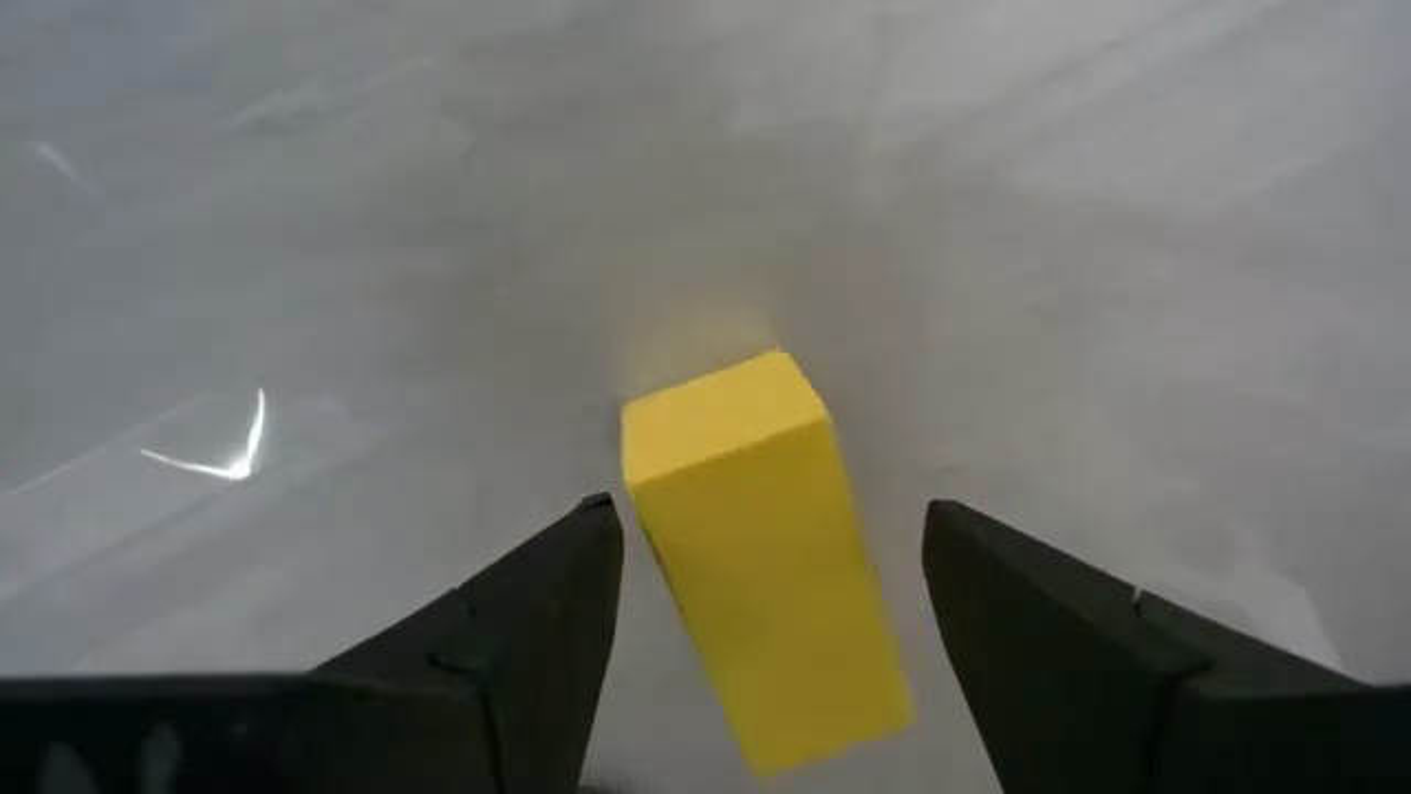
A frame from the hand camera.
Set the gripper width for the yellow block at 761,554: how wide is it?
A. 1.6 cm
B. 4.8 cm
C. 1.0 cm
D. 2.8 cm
D
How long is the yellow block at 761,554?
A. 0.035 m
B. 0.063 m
B
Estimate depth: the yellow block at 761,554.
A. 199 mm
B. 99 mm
B
